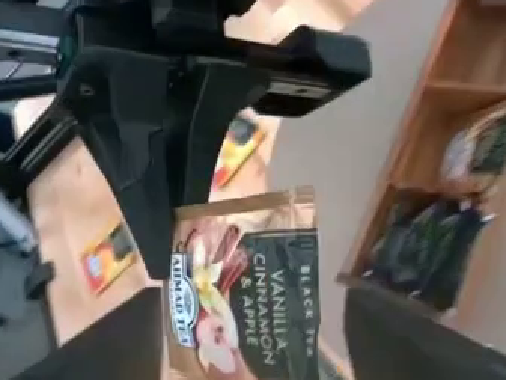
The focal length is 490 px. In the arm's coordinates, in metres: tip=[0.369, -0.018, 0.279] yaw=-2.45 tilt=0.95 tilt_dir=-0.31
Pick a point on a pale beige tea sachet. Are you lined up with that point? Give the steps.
Pale beige tea sachet: pixel (240, 312)
Where the gripper would land if lowered vertically: (302, 322)
Offset right in the picture ≈ -0.023 m
Offset up in the picture ≈ 0.006 m
Picture right, in the arm's axes = (cos(yaw), sin(yaw)) = (cos(-2.45), sin(-2.45)) = (-0.770, -0.638)
Picture up, in the arm's axes = (-sin(yaw), cos(yaw)) = (0.638, -0.770)
Move = offset right × picture right + offset up × picture up = -0.023 × (-0.770, -0.638) + 0.006 × (0.638, -0.770) = (0.022, 0.010) m
Goal = tip + move = (0.369, -0.018) + (0.022, 0.010) = (0.391, -0.008) m
Length of the move = √(0.022² + 0.010²) = 0.024 m
Lined up (within 0.02 m)? 0.024 ≥ 0.02, so no
